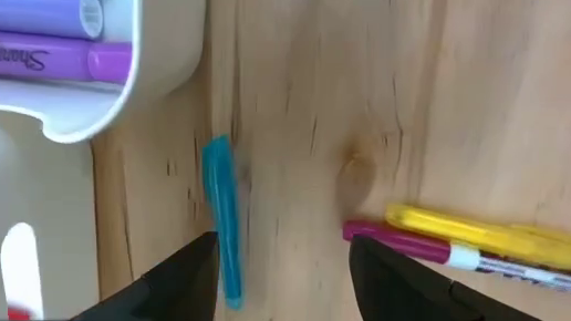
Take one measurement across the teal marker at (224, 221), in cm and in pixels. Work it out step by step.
Actual size ≈ 8.8 cm
Edge pixels: (215, 137), (234, 309)
Size in the image = sqrt((234 - 215)^2 + (309 - 137)^2) = 173 px
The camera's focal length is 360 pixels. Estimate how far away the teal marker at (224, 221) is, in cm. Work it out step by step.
Distance from the camera = focal length * actual size / size in the image = 360 * 8.8 / 173 = 18.3 cm
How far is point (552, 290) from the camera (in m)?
0.166
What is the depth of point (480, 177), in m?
0.155
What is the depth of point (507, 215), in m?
0.158
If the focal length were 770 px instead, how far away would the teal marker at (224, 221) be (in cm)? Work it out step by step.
Distance from the camera = focal length * actual size / size in the image = 770 * 8.8 / 173 = 39.2 cm
